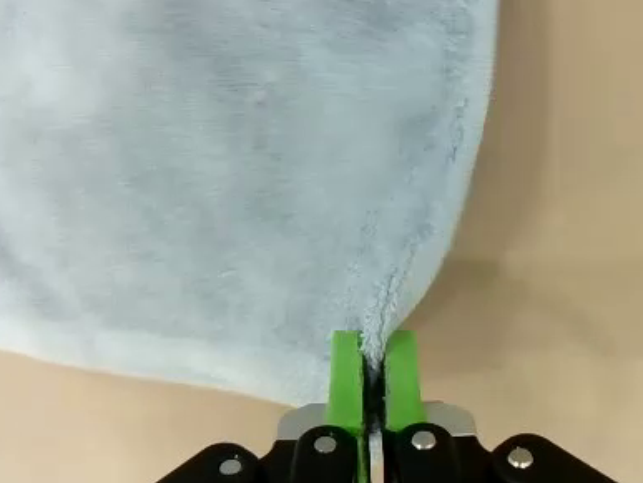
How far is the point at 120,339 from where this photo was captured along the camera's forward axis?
8.11 inches

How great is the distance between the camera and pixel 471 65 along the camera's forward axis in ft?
0.475

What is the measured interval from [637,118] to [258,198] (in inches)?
4.24

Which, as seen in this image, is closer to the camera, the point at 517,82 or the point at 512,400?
the point at 517,82

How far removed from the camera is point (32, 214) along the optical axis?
0.634ft

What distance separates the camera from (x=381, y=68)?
151mm

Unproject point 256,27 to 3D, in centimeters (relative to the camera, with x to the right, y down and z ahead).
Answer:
(-1.8, -5.7, 15.3)

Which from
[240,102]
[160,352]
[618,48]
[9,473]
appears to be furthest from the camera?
[9,473]

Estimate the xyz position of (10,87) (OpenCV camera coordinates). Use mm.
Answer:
(-103, -49, 175)

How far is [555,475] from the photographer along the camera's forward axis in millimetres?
92

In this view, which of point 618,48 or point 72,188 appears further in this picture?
point 72,188

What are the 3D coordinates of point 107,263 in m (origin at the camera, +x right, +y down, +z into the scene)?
(-0.072, 0.008, 0.194)

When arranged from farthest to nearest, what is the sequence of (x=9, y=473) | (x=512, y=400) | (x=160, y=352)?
1. (x=9, y=473)
2. (x=160, y=352)
3. (x=512, y=400)

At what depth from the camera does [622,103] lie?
0.141m

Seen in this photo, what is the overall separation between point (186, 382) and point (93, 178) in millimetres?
78

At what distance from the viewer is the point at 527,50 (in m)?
0.141

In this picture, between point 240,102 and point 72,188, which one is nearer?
point 240,102

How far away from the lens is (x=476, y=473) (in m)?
0.102

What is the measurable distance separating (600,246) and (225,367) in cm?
12.6

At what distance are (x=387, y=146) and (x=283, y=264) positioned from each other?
0.048 m

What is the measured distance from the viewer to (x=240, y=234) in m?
0.179

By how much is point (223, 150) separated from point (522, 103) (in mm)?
83

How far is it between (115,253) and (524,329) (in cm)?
13.1
